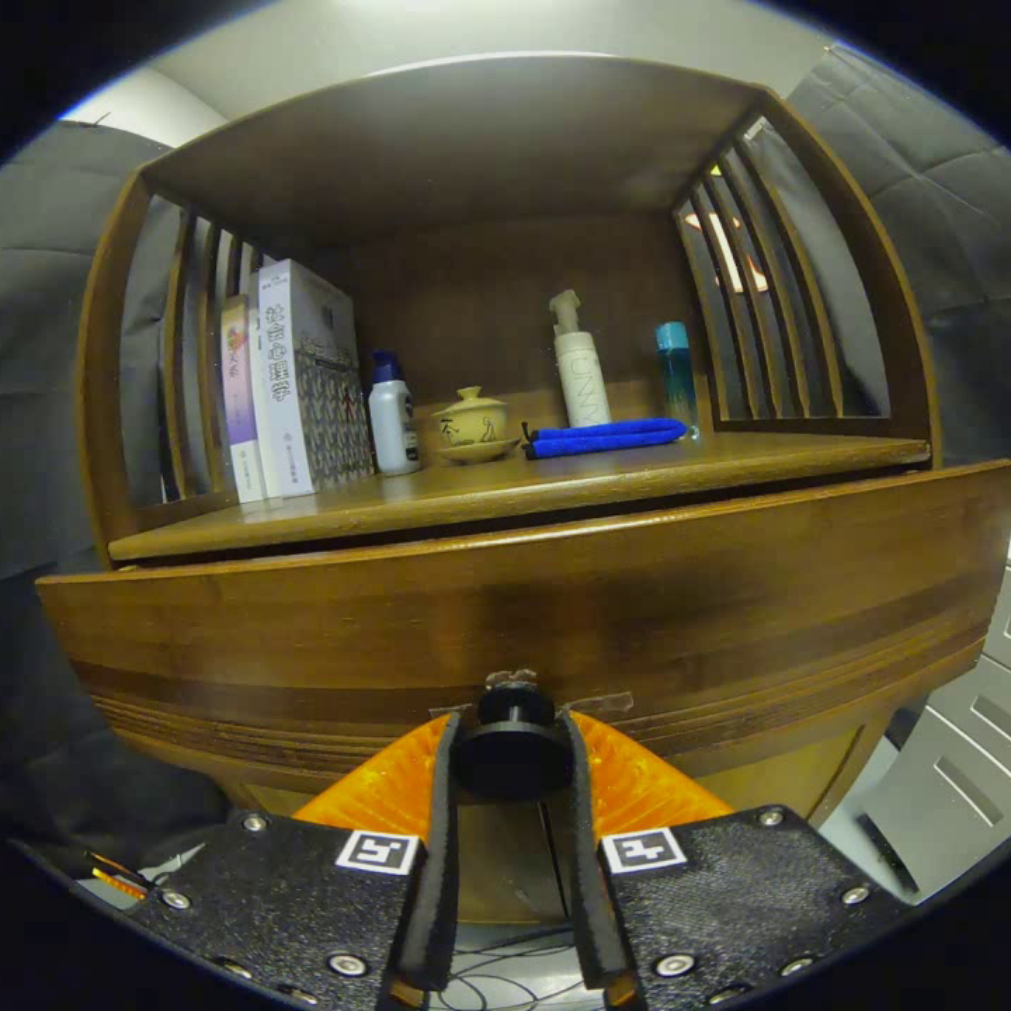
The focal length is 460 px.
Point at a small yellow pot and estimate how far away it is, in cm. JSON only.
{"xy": [468, 423], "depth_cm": 43.6}
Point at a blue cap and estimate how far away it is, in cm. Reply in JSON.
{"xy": [386, 369], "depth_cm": 42.7}
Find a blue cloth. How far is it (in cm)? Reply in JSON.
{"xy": [655, 430], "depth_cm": 39.3}
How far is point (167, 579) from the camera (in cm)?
16.7
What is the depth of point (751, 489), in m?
0.204
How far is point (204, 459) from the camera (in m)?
0.354
